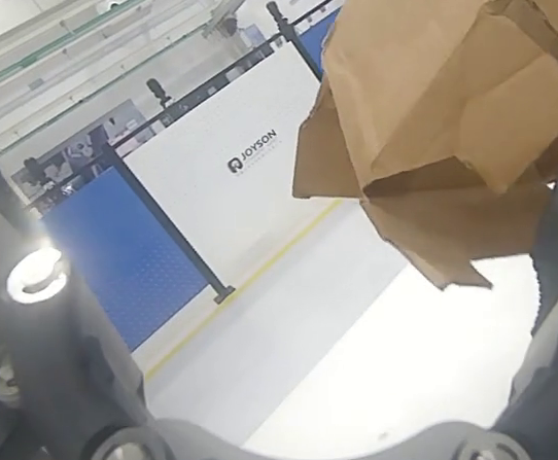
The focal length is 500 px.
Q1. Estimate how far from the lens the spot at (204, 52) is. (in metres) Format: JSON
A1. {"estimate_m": 5.94}

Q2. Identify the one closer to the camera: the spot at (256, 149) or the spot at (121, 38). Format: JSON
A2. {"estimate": "spot at (256, 149)"}

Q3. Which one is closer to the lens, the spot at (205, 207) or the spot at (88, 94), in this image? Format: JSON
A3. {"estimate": "spot at (205, 207)"}

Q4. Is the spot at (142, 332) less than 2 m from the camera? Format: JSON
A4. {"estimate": false}

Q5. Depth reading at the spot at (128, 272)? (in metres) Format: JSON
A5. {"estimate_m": 3.09}

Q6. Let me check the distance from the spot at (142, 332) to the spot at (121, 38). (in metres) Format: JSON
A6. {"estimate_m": 4.20}

